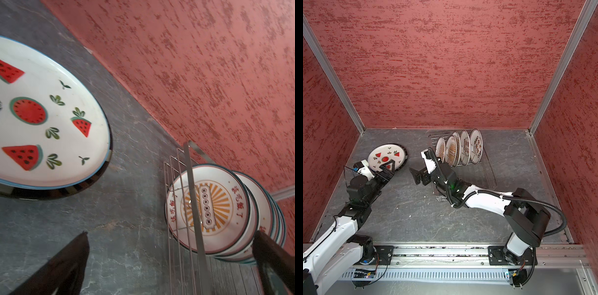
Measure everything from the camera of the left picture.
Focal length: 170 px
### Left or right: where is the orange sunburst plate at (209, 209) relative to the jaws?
Pretty sure it's right.

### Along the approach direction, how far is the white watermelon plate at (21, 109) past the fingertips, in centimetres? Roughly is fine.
15 centimetres or so.

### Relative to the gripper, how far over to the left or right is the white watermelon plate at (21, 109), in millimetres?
I'd say 187 millimetres to the left.

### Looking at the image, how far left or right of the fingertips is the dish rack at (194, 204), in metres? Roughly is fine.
Just about 0.05 metres to the right.

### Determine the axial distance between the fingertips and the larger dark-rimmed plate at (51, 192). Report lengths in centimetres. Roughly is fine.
10 centimetres in the pointing direction.

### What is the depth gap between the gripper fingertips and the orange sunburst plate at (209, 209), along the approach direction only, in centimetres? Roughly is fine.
The orange sunburst plate at (209, 209): 20 centimetres.

